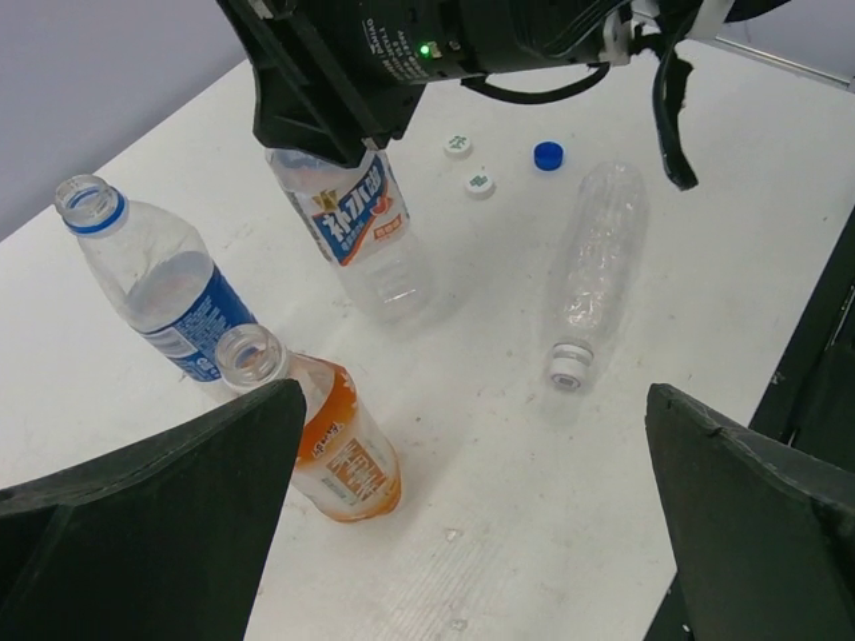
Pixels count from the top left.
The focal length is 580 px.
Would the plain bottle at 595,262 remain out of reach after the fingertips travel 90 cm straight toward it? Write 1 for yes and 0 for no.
0
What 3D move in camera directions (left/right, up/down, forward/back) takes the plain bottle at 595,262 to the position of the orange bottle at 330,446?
Left 17.9 cm, down 12.2 cm, back 23.4 cm.
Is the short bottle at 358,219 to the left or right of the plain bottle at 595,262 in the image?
Left.
